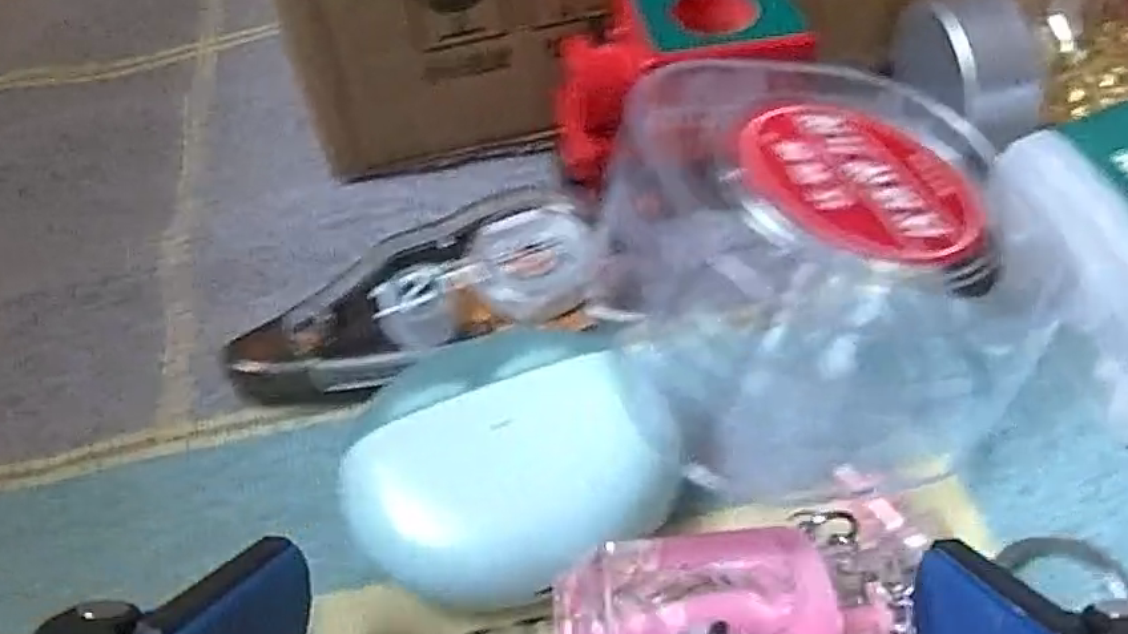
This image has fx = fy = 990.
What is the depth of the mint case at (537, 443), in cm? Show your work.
True size ≈ 5.3 cm
Edges: (358, 546), (641, 385)
Apparent size = √((641 - 358)² + (546 - 385)²) = 326 px
Depth = focal length · true size / apparent size = 990 · 5.3 / 326 = 16.1 cm
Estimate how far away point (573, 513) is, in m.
0.151
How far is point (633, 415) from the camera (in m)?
0.157
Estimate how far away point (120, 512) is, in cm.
17.4
